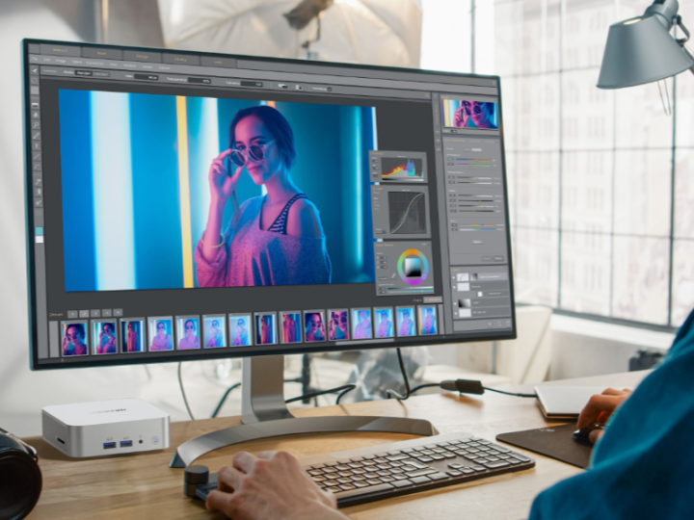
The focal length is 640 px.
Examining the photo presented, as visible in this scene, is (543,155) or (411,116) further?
(543,155)

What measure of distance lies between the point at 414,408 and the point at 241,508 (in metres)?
0.54

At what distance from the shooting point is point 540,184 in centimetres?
421

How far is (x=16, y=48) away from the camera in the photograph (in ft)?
5.76

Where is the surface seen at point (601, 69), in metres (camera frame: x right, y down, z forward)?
(0.65, -0.48, 1.63)

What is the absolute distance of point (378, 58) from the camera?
8.23 ft

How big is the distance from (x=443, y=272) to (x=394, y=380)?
5.99 feet

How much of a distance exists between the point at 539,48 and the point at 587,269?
147 centimetres

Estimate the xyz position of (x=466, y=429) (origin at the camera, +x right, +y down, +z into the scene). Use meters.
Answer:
(0.19, 0.27, 1.03)

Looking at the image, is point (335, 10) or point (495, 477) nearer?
point (495, 477)

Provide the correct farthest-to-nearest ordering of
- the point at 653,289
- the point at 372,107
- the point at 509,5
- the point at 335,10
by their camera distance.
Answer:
1. the point at 509,5
2. the point at 653,289
3. the point at 335,10
4. the point at 372,107

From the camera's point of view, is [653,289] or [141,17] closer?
[141,17]

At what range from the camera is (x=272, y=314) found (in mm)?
933

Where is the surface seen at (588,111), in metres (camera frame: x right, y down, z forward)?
(1.48, -0.91, 3.92)

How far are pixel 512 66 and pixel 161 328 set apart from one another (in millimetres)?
3944

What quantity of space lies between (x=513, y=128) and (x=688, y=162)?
120 cm

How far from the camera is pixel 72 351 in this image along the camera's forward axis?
2.72 feet

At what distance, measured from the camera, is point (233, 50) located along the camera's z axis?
2336mm

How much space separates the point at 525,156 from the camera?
4.25m

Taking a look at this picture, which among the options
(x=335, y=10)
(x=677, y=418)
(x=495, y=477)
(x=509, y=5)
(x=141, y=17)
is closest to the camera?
(x=677, y=418)

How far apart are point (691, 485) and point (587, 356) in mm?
3716

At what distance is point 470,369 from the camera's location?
4.00 metres

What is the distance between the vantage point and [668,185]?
3480mm
